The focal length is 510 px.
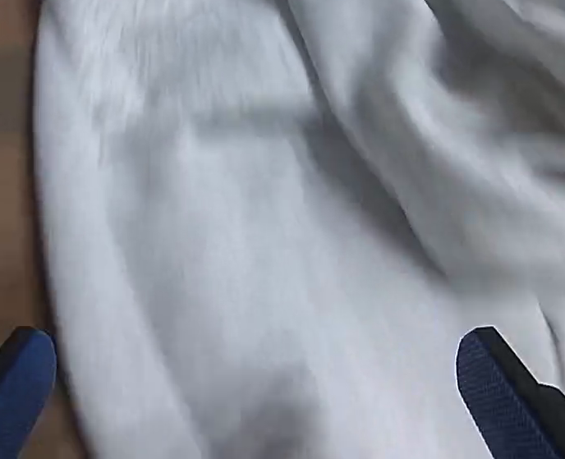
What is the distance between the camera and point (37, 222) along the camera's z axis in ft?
0.558

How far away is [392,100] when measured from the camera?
170mm

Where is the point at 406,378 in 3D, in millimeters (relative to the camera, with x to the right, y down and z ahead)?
(41, 49, 159)

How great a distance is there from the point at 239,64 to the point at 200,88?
18 millimetres

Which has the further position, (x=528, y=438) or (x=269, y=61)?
(x=269, y=61)

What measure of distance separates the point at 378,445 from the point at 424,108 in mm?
114

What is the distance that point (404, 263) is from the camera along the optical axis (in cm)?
17.2

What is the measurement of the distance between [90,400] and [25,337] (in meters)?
0.047

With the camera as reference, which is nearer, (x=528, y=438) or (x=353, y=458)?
(x=528, y=438)

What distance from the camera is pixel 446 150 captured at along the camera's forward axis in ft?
0.541

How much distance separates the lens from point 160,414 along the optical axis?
140 mm

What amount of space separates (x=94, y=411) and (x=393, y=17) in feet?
0.566

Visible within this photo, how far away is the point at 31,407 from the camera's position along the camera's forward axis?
9.4 centimetres

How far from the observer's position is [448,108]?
174 millimetres

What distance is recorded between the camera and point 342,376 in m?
0.155

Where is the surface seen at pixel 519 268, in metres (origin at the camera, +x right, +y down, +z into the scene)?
(0.083, 0.015, 0.163)

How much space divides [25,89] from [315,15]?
125 mm

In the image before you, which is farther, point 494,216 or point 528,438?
point 494,216

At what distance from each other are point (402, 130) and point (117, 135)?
10.0 centimetres

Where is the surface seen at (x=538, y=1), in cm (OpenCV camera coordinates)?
(11.1, -9.4, 18.0)

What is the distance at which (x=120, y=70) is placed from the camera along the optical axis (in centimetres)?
17.9
